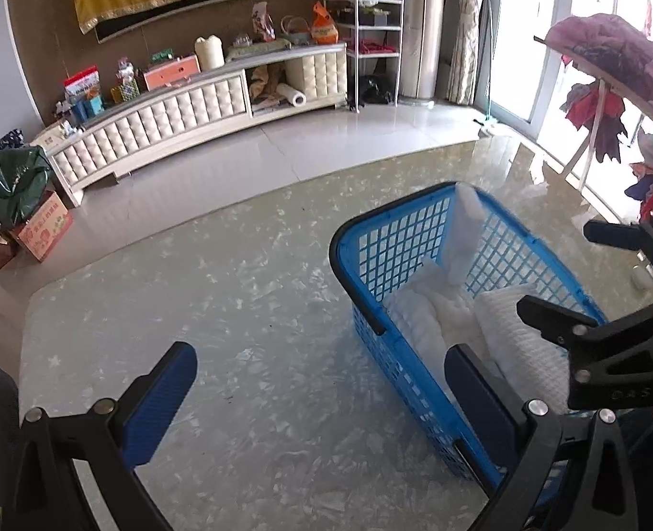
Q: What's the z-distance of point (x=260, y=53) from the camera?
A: 112 centimeters.
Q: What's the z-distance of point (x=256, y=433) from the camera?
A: 24 centimeters.
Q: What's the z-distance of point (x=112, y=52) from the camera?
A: 90 centimeters.
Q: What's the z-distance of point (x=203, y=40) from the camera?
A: 93 centimeters.
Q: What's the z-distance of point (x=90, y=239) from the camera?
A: 99 centimeters.
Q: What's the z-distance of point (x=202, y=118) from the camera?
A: 122 centimeters.
